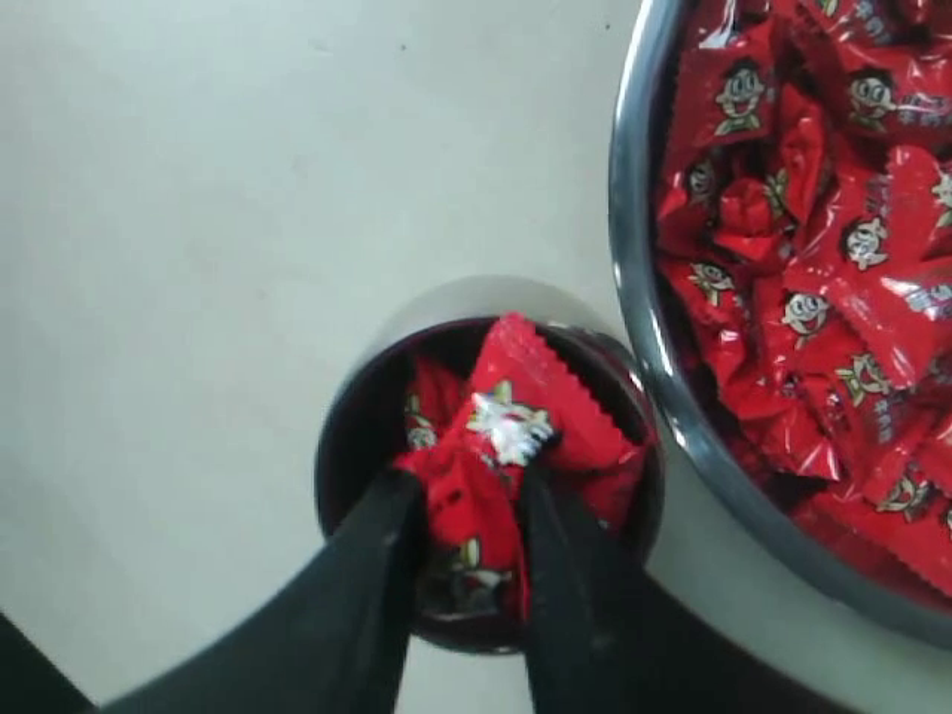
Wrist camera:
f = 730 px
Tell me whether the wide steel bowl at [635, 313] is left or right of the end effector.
right
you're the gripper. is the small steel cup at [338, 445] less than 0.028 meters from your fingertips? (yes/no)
No
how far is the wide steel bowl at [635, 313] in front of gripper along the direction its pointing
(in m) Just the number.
0.063
